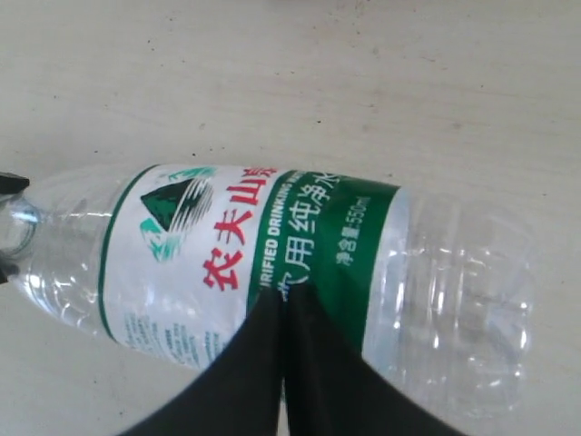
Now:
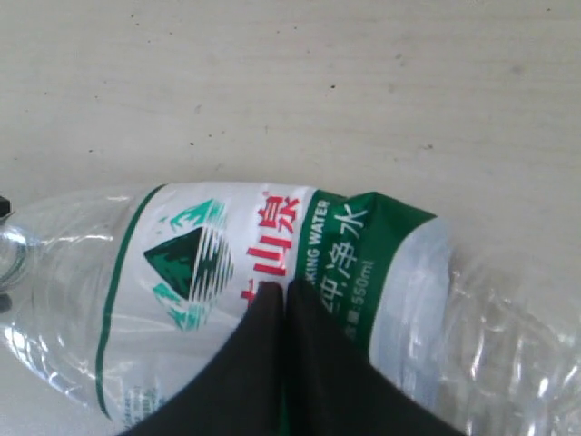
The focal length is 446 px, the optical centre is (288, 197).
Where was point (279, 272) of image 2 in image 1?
moved
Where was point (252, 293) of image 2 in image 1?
moved
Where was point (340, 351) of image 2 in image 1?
on the gripper
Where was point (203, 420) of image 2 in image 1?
on the gripper
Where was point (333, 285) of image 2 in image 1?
moved
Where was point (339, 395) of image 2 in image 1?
on the gripper
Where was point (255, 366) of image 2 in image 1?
on the gripper
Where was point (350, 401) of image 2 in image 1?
on the gripper
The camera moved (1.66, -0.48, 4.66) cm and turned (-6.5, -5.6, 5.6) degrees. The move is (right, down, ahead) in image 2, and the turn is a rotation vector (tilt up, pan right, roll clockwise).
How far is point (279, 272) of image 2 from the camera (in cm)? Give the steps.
Match in image 1: it moved, so can't triangulate
Estimated depth: about 11.1 cm
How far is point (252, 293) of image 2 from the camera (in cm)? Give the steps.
Match in image 1: it moved, so can't triangulate
Estimated depth: about 11.3 cm
